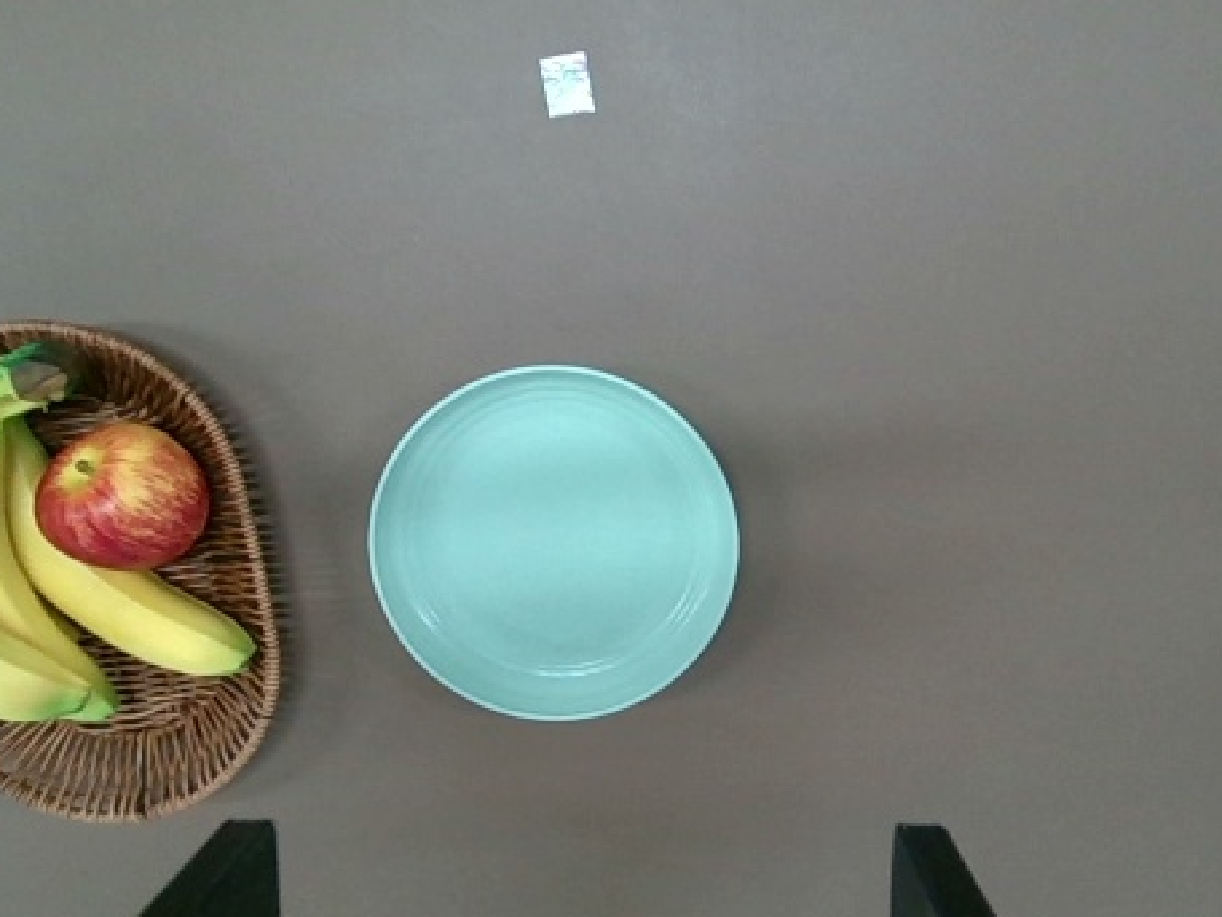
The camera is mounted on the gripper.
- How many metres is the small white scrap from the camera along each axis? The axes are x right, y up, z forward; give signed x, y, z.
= (-0.045, 0.194, 0.530)
